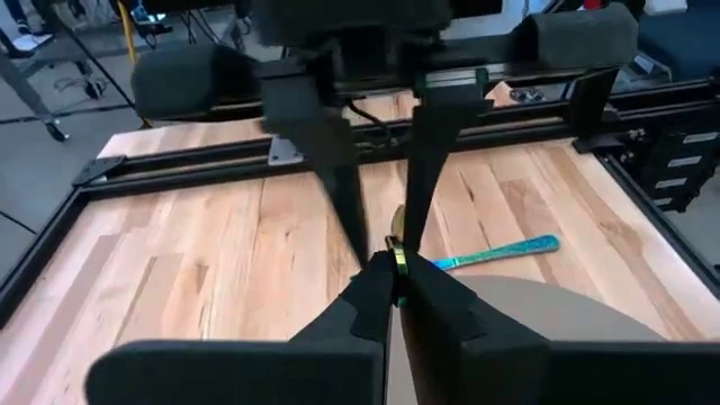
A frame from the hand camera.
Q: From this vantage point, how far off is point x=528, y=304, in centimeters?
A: Somewhere near 35.0 centimeters.
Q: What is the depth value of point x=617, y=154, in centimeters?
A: Estimated at 49.7 centimeters.
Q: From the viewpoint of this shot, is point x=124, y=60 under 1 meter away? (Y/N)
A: N
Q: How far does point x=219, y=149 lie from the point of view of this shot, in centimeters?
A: About 56.7 centimeters from the camera.
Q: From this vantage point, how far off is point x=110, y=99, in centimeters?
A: About 270.8 centimeters from the camera.
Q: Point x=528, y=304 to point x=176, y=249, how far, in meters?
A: They're about 0.409 meters apart.
